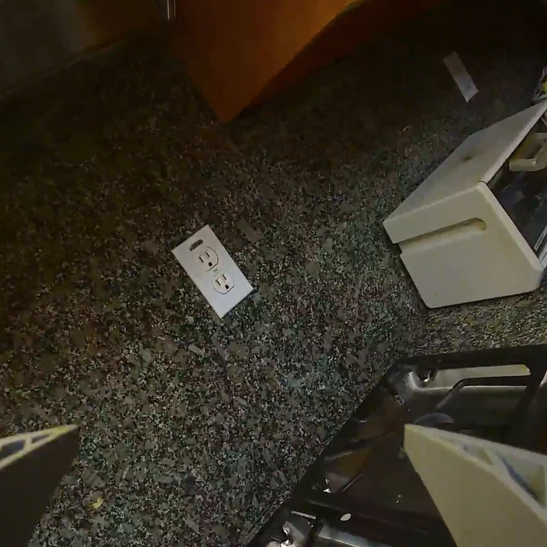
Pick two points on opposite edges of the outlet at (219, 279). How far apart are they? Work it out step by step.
Real size ≈ 11.1 cm
Endpoints: (189, 237), (236, 303)
Size in pixels = √((236 - 189)² + (303 - 237)²) = 81 px
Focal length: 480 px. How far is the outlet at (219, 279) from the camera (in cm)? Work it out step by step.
Distance = focal length · real size / size in pixels = 480 · 11.1 / 81 = 65.8 cm
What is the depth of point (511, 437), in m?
0.452
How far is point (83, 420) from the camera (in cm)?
54.1
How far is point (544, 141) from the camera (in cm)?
69.8
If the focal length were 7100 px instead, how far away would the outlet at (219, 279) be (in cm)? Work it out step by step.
Distance = focal length · real size / size in pixels = 7100 · 11.1 / 81 = 973.0 cm
